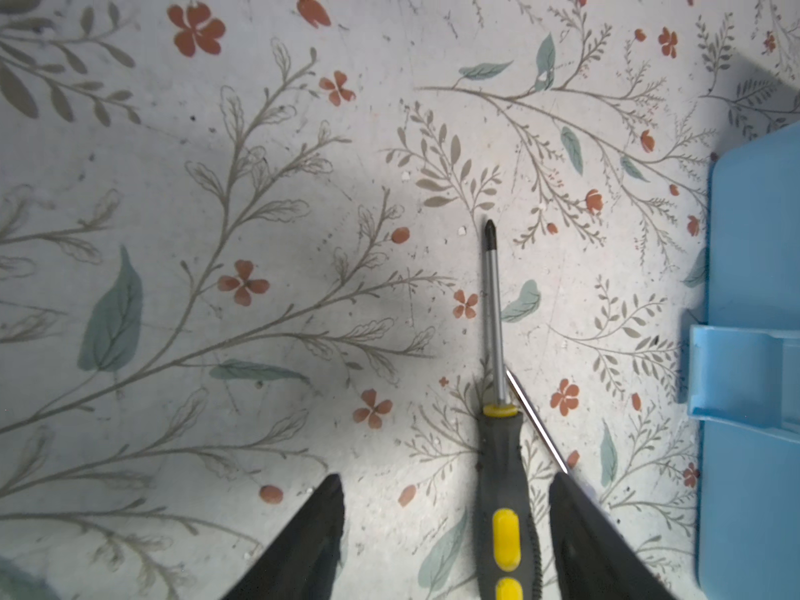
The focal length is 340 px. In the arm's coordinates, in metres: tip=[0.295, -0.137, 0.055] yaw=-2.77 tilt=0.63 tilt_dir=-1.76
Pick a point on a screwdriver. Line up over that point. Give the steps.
Screwdriver: at (506, 538)
Going straight down, the gripper lands at: (402, 443)
Gap right in the picture ~ 0.036 m
Gap up in the picture ~ -0.032 m
Picture right, in the arm's axes = (cos(yaw), sin(yaw)) = (cos(-2.77), sin(-2.77)) = (-0.932, -0.363)
Picture up, in the arm's axes = (-sin(yaw), cos(yaw)) = (0.363, -0.932)
Move = gap right * picture right + gap up * picture up = 0.036 * (-0.932, -0.363) + (-0.032) * (0.363, -0.932) = (-0.045, 0.017) m
Target = tip + move = (0.295, -0.137) + (-0.045, 0.017) = (0.250, -0.120) m
Distance to move = sqrt((-0.045)**2 + 0.017**2) = 0.048 m
Lined up before moving (within 0.02 m)? 0.048 >= 0.02, so no
